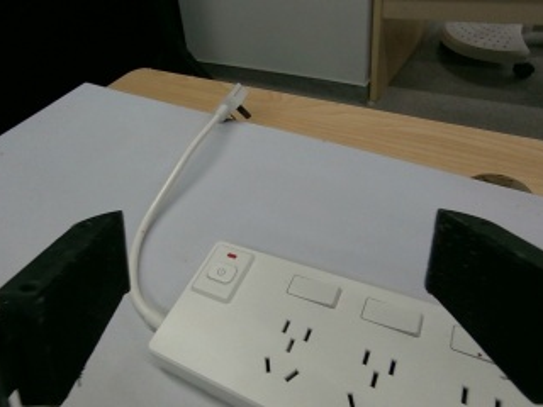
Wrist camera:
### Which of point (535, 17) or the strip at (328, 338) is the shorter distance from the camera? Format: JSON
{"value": "strip at (328, 338)"}

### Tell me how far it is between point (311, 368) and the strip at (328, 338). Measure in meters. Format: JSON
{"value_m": 0.018}

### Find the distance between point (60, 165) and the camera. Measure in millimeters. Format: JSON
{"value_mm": 395}

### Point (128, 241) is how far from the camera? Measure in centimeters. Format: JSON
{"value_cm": 30.0}

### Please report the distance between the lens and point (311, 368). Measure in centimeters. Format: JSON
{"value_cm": 18.8}

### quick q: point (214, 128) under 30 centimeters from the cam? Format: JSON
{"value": false}

